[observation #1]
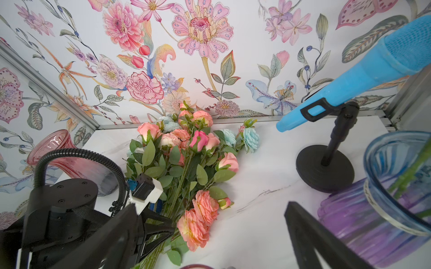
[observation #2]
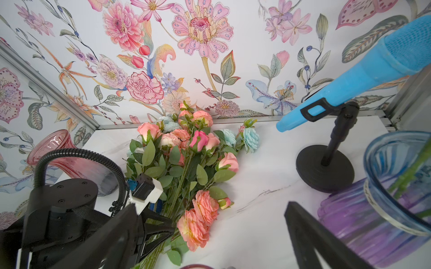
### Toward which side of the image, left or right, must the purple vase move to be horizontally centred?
left

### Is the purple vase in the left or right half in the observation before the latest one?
right

